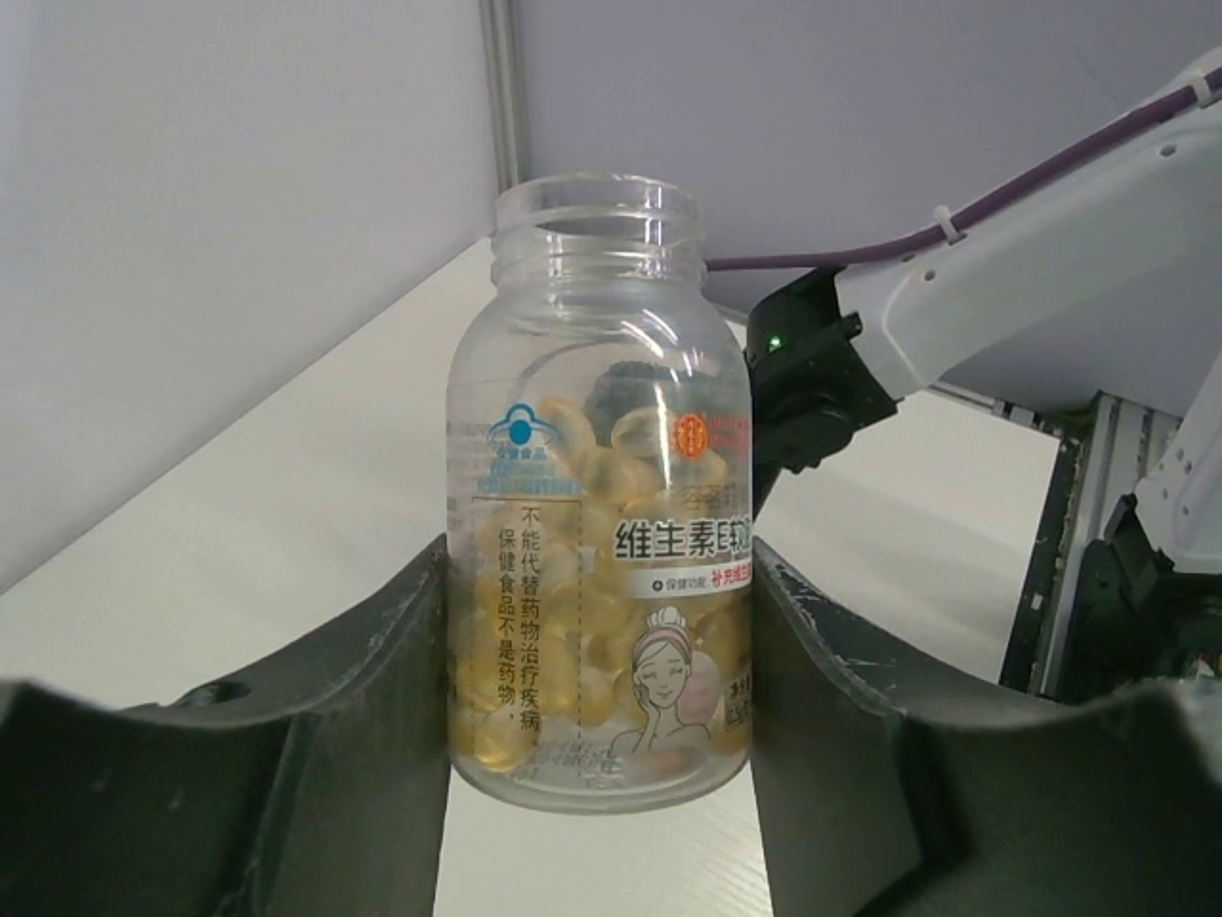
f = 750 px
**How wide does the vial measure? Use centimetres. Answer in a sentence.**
The real width of the vial is roughly 4.8 cm.

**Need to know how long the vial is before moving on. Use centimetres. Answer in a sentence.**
The physical length of the vial comes to roughly 9.5 cm.

